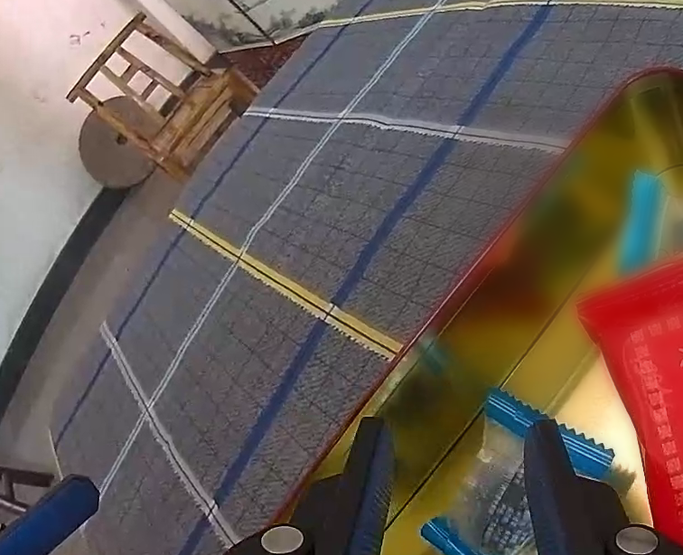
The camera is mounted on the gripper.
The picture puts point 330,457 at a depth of 147 mm.
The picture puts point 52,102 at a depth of 2545 mm.
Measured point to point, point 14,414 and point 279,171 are 2999 mm apart.
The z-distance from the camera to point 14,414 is 2633 mm.
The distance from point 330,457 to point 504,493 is 49 mm.
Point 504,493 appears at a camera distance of 141 mm.
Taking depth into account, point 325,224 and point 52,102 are 2863 mm apart.
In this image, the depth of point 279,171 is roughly 369 mm.
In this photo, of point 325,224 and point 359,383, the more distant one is point 325,224.
